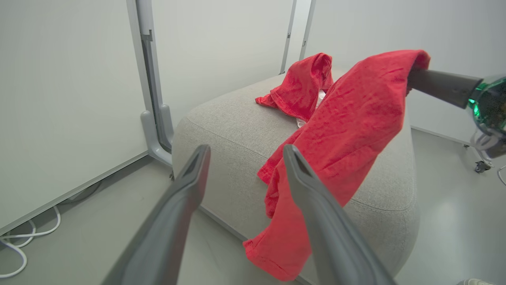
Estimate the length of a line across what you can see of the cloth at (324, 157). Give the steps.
Physical span ≈ 29.4 cm
Endpoints: (251, 261), (400, 50)
Span in pixels = √((400 - 251)² + (261 - 50)²) = 258 px
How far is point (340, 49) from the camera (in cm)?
121.9
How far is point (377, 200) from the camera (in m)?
0.296
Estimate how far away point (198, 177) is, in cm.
8.1
